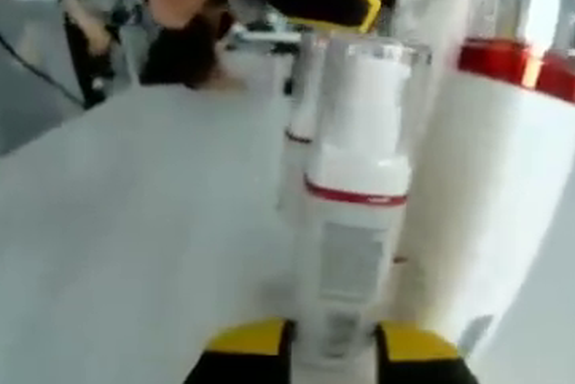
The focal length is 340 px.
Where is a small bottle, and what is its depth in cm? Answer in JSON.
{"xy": [360, 166], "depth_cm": 7.7}
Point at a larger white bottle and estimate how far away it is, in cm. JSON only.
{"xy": [505, 123], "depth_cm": 8.2}
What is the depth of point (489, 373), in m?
0.121
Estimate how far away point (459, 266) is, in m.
0.097
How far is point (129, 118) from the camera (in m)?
0.395
